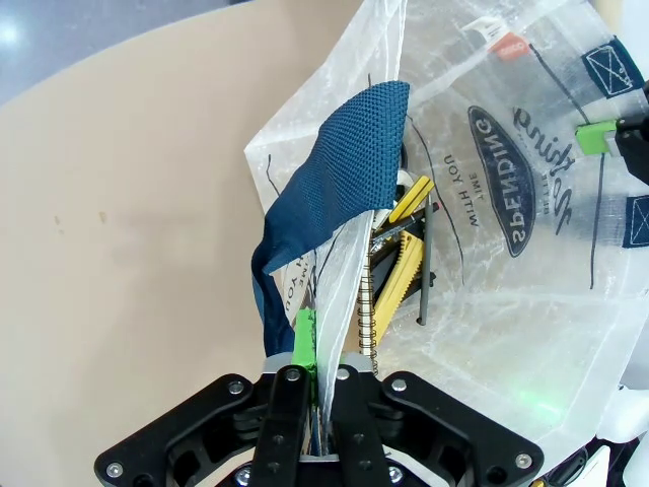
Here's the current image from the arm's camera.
**Question:** depth of the surface at (173, 40)
(in m) Just the number.
**Answer:** 0.376

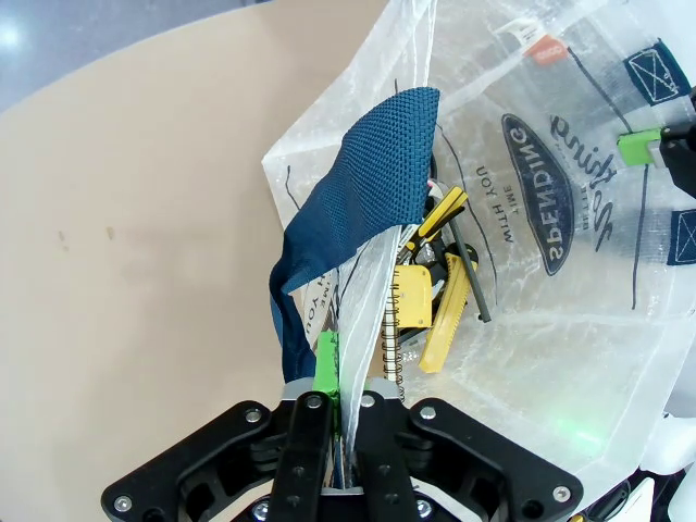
**Question:** depth of the surface at (249, 325)
(in m) Just the number.
**Answer:** 0.391

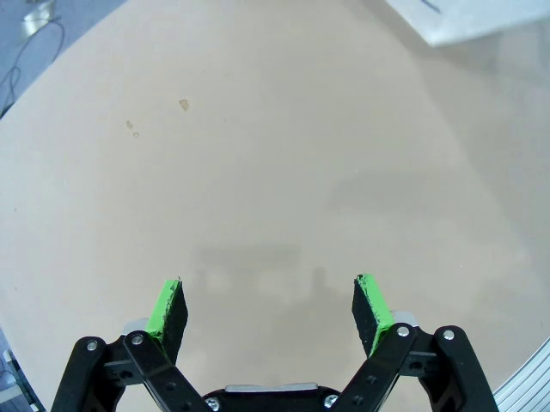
**Question:** depth of the bare tan table seen at (258, 155)
(in m) Just the number.
**Answer:** 0.274

